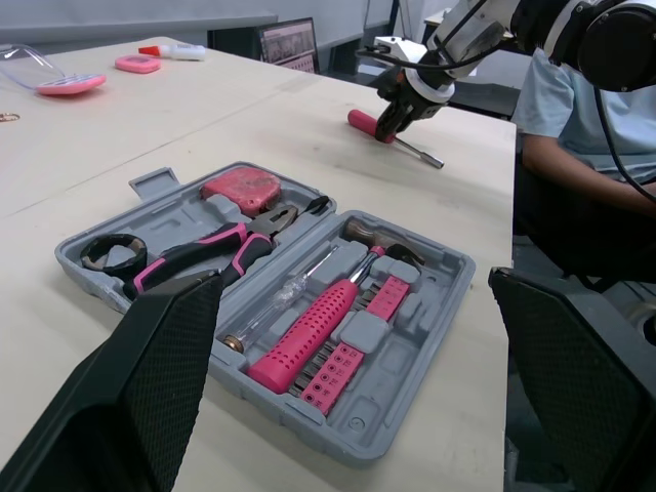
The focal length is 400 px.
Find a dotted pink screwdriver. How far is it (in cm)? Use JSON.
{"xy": [361, 120], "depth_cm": 59.0}
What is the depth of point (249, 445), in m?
0.198
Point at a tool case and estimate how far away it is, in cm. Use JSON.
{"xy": [174, 215], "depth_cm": 32.5}
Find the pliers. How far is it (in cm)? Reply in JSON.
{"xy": [249, 238], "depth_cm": 30.3}
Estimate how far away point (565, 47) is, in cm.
34.4
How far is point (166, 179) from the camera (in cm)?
34.3
